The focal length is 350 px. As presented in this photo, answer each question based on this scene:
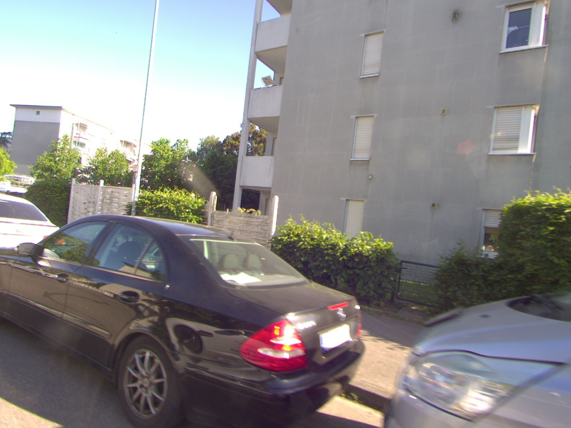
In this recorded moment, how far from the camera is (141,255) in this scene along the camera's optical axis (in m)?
3.39

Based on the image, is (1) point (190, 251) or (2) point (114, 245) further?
(2) point (114, 245)

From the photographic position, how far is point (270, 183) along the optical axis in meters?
13.8

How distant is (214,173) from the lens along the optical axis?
20.5 meters

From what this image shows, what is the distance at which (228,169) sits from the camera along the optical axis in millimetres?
20579

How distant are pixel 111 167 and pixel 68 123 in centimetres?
1758

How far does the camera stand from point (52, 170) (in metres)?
56.1

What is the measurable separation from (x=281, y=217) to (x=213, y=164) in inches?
358

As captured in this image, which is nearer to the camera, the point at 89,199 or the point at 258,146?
the point at 89,199

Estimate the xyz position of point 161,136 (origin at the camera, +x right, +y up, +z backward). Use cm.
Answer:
(-1664, 989, -4668)

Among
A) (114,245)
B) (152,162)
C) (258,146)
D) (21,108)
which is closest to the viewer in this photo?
(114,245)

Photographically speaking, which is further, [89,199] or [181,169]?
[181,169]

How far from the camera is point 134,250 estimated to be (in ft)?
10.8

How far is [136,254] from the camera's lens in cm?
335

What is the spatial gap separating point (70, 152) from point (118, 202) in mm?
56305

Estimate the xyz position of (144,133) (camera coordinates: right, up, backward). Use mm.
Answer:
(-4073, 2212, -10061)

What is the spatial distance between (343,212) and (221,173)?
33.8ft

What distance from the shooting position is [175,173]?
42.8 m

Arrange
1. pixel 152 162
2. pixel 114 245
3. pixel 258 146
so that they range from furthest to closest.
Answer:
pixel 152 162, pixel 258 146, pixel 114 245

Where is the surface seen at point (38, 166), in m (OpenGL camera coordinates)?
(-38.69, 7.12, -54.03)

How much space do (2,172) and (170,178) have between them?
53.9ft

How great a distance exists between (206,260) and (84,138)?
71.1m

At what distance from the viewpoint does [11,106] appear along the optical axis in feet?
207
